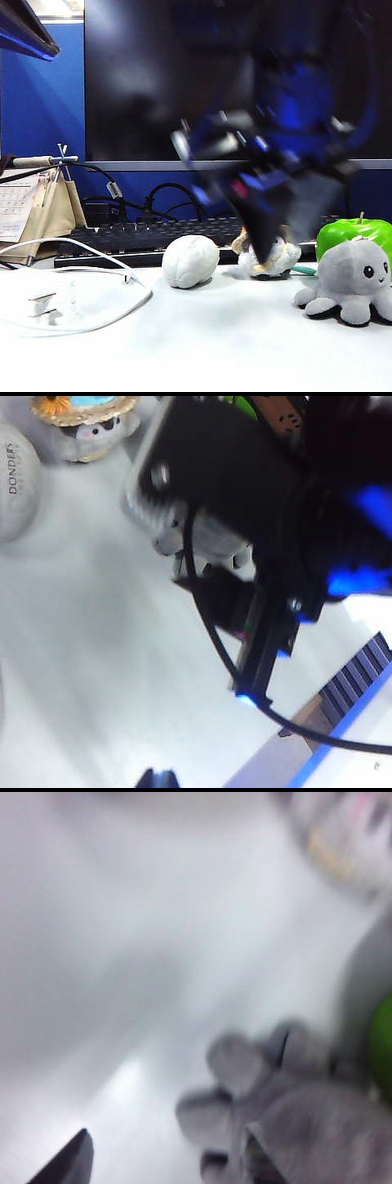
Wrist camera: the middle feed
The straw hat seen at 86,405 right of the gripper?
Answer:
No.
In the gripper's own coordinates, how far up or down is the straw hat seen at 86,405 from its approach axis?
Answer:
Up by 4.0cm.
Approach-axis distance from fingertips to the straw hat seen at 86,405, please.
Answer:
~26.4cm.
